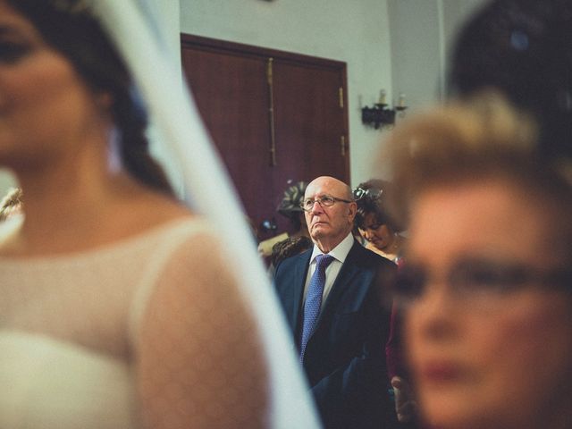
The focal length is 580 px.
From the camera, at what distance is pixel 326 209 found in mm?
2721

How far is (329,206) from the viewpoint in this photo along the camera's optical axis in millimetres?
2740

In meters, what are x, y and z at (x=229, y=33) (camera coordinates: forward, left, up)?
(5.97, 0.59, 1.87)

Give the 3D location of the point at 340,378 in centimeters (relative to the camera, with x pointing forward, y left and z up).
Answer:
(214, -20, -61)

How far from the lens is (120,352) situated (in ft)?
2.40

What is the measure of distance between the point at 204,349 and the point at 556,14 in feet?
1.77

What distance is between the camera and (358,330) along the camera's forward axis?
2.21m

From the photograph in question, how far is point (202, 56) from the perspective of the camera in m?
5.86

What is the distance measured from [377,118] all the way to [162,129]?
21.6ft

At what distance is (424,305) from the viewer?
55 centimetres

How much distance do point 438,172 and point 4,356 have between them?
0.60 m

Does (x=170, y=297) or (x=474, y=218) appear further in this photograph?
(x=170, y=297)

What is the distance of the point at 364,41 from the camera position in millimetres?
7148

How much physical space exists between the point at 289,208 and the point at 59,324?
10.2ft

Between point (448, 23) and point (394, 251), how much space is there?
13.5ft

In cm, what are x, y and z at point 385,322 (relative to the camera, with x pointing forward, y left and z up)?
(222, -38, -42)

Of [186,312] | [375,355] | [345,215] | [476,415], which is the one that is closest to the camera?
[476,415]

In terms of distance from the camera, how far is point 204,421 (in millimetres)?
713

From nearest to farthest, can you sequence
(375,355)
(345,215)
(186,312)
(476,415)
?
(476,415)
(186,312)
(375,355)
(345,215)

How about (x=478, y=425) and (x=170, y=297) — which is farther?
(x=170, y=297)

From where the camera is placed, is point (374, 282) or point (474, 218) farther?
point (374, 282)

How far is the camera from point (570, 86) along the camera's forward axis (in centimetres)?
54

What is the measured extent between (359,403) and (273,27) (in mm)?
5008
